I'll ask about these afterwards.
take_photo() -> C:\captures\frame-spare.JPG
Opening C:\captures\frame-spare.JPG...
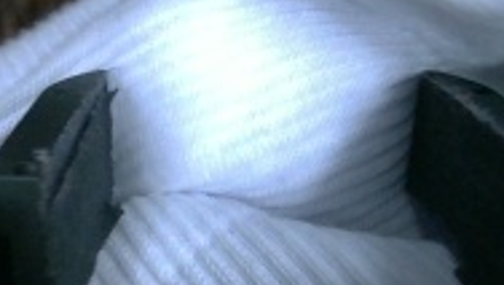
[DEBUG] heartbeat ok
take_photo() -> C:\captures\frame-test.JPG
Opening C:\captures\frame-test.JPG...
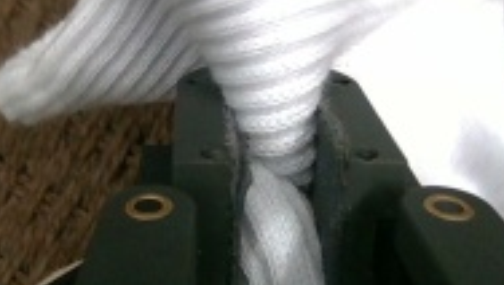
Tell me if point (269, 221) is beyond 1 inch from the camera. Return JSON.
{"answer": true}
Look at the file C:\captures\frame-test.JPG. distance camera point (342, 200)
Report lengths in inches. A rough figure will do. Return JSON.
{"answer_in": 3}
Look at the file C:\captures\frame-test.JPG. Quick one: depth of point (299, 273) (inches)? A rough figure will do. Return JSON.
{"answer_in": 3}
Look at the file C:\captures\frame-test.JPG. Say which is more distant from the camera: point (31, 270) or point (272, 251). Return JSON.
{"answer": "point (31, 270)"}
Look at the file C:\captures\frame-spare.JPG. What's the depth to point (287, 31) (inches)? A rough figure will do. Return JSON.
{"answer_in": 4}
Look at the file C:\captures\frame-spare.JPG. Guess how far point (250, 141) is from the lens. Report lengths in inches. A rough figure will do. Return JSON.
{"answer_in": 4}
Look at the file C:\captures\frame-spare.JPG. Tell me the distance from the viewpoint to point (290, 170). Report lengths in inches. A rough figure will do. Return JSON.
{"answer_in": 4}
